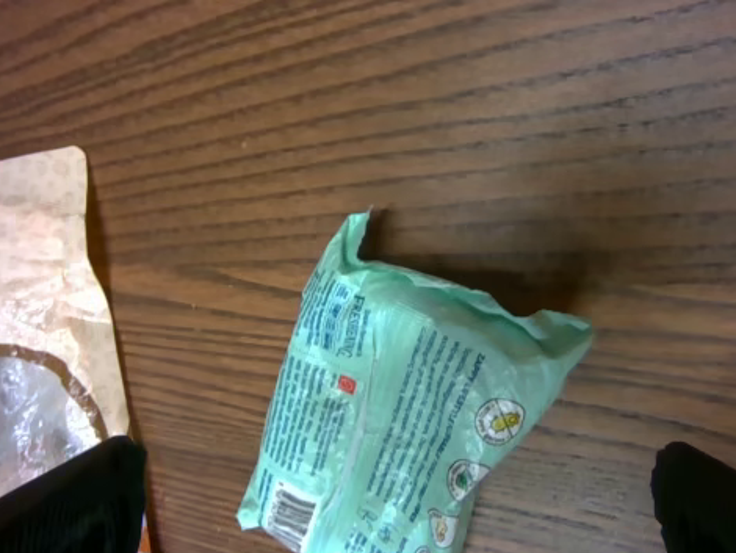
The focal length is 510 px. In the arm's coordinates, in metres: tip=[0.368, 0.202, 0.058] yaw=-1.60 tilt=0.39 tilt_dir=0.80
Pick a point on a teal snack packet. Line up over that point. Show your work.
Teal snack packet: at (422, 378)
Going straight down, the gripper lands at: (447, 406)
Gap right in the picture ≈ -0.006 m
Gap up in the picture ≈ 0.007 m
Picture right, in the arm's axes = (cos(yaw), sin(yaw)) = (cos(-1.60), sin(-1.60)) = (-0.029, -1.000)
Picture up, in the arm's axes = (-sin(yaw), cos(yaw)) = (1.000, -0.029)
Move = gap right * picture right + gap up * picture up = -0.006 * (-0.029, -1.000) + 0.007 * (1.000, -0.029) = (0.007, 0.006) m
Goal = tip + move = (0.368, 0.202) + (0.007, 0.006) = (0.375, 0.208) m
Length of the move = sqrt(0.007^2 + 0.006^2) = 0.009 m
Lined up to begin with (within 0.02 m)? 0.009 < 0.02, so yes
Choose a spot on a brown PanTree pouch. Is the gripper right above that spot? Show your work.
Brown PanTree pouch: at (18, 368)
Going straight down, the gripper lands at: (447, 406)
Gap right in the picture ≈ -0.176 m
Gap up in the picture ≈ -0.017 m, ignoring height (the point only appears above the landing spot because of the viewpoint)
Picture right, in the arm's axes = (cos(yaw), sin(yaw)) = (cos(-1.60), sin(-1.60)) = (-0.029, -1.000)
Picture up, in the arm's axes = (-sin(yaw), cos(yaw)) = (1.000, -0.029)
Move = gap right * picture right + gap up * picture up = -0.176 * (-0.029, -1.000) + (-0.017) * (1.000, -0.029) = (-0.012, 0.176) m
Goal = tip + move = (0.368, 0.202) + (-0.012, 0.176) = (0.356, 0.378) m
Length of the move = sqrt((-0.012)^2 + 0.176^2) = 0.176 m
Lined up (within 0.02 m)? 0.176 >= 0.02, so no
